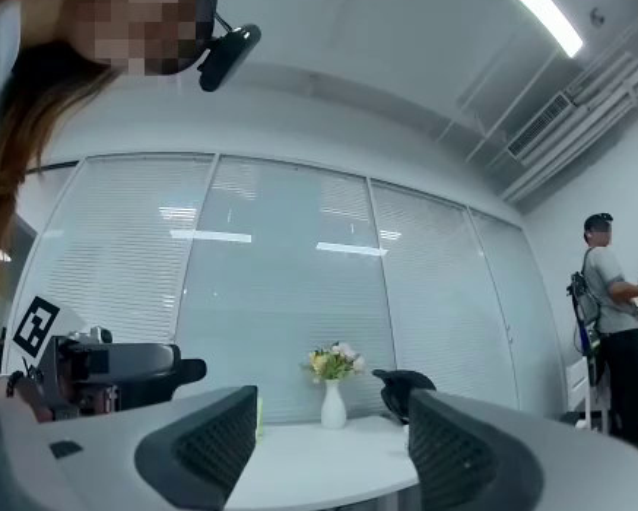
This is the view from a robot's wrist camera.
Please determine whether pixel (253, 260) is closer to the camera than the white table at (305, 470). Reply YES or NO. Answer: NO
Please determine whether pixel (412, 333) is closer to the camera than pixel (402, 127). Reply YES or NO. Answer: YES
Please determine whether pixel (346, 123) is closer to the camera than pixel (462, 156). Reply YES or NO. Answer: YES
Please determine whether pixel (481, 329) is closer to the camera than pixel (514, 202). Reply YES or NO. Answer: YES
